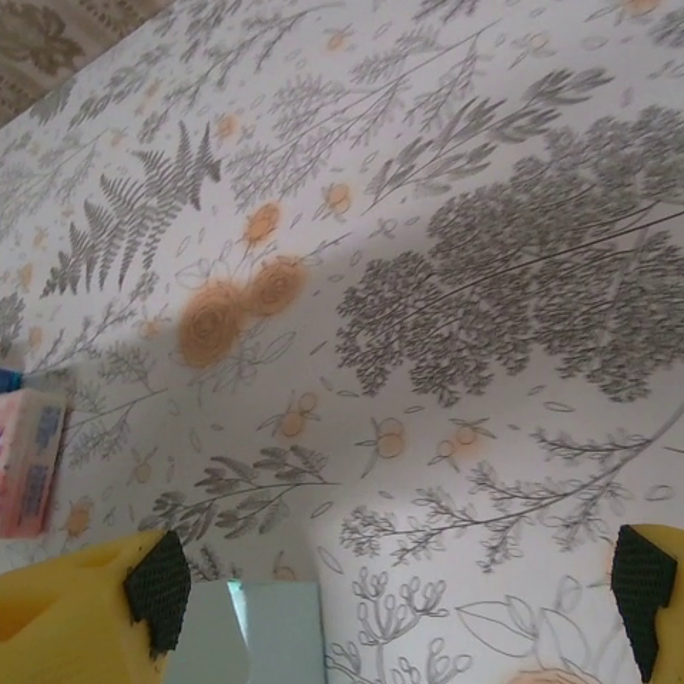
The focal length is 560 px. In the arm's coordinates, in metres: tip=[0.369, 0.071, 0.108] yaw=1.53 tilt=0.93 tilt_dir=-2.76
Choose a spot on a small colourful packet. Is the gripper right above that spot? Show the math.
Small colourful packet: at (9, 452)
Where the gripper would land: (548, 556)
Error right in the picture ≈ -0.256 m
Error up in the picture ≈ 0.054 m
Picture right, in the arm's axes = (cos(yaw), sin(yaw)) = (cos(1.53), sin(1.53)) = (0.041, 0.999)
Picture up, in the arm's axes = (-sin(yaw), cos(yaw)) = (-0.999, 0.041)
Move = error right * picture right + error up * picture up = -0.256 * (0.041, 0.999) + 0.054 * (-0.999, 0.041) = (-0.064, -0.254) m
Target = tip + move = (0.369, 0.071) + (-0.064, -0.254) = (0.305, -0.183) m
Length of the move = sqrt((-0.064)^2 + (-0.254)^2) = 0.262 m
Lined up (within 0.02 m)? 0.262 >= 0.02, so no
